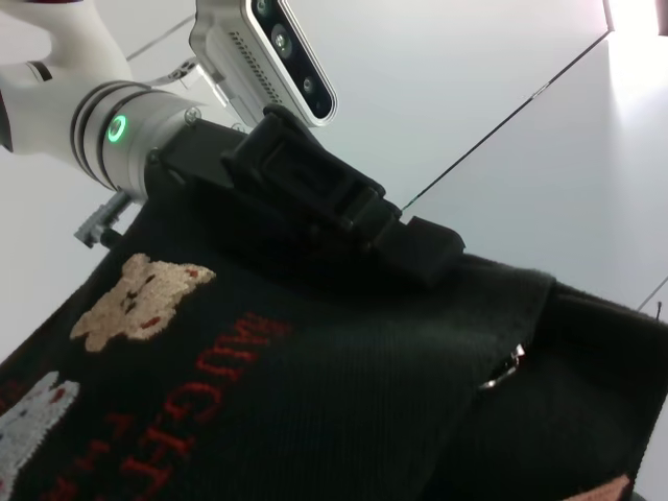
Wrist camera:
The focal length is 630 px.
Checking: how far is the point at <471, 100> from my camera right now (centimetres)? 87.1 centimetres
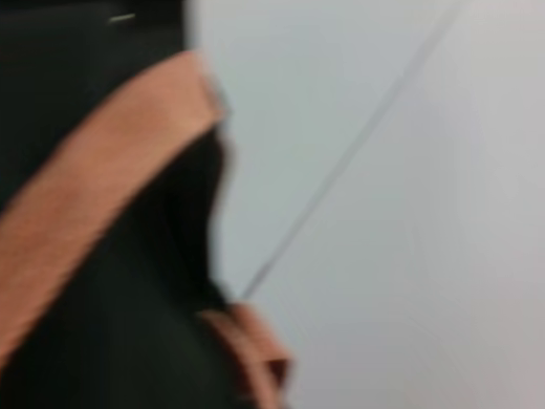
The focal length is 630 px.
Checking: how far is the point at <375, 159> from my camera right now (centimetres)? 63.3 centimetres
